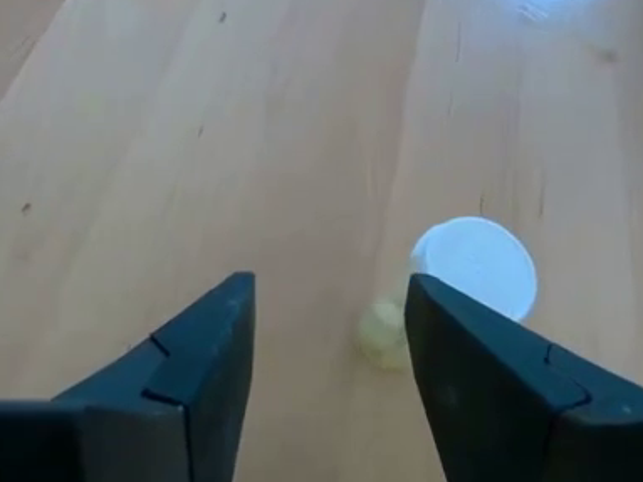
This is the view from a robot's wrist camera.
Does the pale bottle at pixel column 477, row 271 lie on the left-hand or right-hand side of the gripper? right
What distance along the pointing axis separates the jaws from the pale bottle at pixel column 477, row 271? 1.3cm
